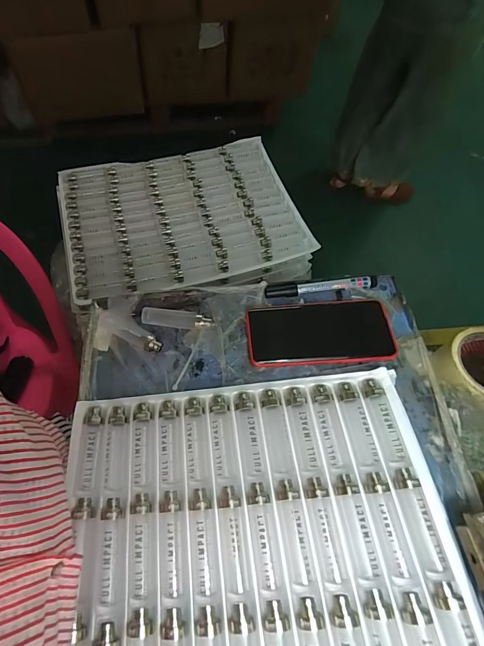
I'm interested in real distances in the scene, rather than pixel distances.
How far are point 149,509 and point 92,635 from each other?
97 millimetres

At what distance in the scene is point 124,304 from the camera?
0.44 meters

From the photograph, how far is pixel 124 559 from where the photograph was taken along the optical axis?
12.49 inches

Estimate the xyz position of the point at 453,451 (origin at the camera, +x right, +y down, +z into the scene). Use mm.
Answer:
(199, 121, 389)

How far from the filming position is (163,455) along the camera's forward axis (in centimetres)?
35.4

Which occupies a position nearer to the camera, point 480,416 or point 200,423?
point 200,423

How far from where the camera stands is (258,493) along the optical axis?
1.130 ft

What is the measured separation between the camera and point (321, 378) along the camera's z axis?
1.339 feet

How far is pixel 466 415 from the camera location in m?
0.42

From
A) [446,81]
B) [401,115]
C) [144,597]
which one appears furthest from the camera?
[401,115]

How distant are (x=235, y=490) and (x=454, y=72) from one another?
1.23 meters

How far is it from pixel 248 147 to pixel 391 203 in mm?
870

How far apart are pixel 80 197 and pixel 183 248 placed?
0.822ft

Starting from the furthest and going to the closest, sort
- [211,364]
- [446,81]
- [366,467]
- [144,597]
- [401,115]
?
[401,115] > [446,81] > [211,364] > [366,467] > [144,597]

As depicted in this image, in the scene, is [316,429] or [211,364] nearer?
[316,429]

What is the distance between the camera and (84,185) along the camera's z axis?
0.71 meters

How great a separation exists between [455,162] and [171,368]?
1295 millimetres

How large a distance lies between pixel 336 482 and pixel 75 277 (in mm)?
517

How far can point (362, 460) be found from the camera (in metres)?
0.37

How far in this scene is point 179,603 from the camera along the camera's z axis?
310 millimetres

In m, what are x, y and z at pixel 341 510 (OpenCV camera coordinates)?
(0.084, 0.163, 0.346)

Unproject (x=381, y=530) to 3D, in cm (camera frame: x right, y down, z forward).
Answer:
(11.5, 17.6, 34.2)

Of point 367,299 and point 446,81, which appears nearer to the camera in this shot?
point 367,299
